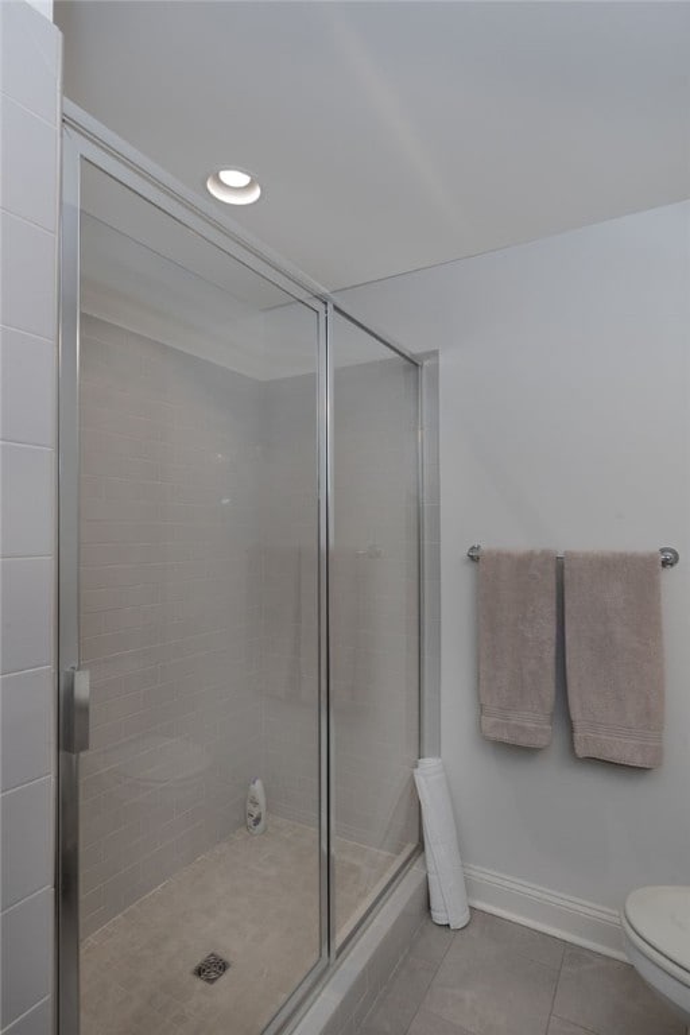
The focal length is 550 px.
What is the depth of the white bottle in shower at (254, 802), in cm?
156.2
